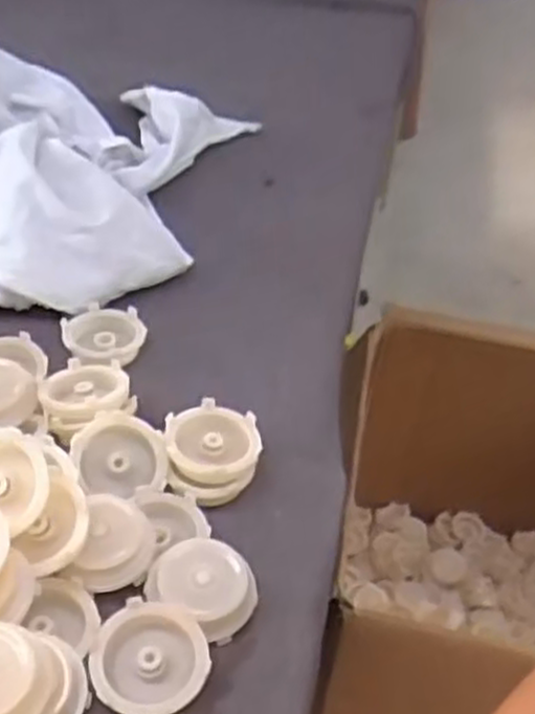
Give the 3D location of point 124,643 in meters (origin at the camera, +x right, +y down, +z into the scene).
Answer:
(-0.068, 0.135, 0.383)

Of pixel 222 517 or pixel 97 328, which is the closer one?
pixel 222 517

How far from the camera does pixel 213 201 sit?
741mm

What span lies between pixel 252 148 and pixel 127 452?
0.517 metres

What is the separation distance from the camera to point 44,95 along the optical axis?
82.6cm

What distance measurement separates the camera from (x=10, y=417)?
492 millimetres

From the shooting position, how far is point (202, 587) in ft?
1.311

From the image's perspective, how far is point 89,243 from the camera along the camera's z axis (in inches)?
23.13

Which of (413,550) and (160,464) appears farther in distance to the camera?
(413,550)

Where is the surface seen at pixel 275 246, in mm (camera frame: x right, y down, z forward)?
(6, -87, 689)

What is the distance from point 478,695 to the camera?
738 millimetres

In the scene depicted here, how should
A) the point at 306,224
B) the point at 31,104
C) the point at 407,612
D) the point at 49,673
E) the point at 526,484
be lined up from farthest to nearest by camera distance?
the point at 526,484
the point at 407,612
the point at 31,104
the point at 306,224
the point at 49,673

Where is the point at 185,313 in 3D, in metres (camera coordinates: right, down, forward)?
(-0.059, -0.030, 0.601)

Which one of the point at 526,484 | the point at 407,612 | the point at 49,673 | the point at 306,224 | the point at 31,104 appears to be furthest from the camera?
the point at 526,484

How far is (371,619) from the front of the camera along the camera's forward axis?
29.76 inches

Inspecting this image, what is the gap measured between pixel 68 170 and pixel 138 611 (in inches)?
13.88

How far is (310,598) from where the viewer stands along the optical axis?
42.6 cm

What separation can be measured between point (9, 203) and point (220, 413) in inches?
9.23

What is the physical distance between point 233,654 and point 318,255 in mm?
375

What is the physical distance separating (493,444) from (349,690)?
58.9cm

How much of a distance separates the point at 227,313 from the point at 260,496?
0.578 feet

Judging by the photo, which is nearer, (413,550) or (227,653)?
(227,653)

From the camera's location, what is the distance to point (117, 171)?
2.403 ft
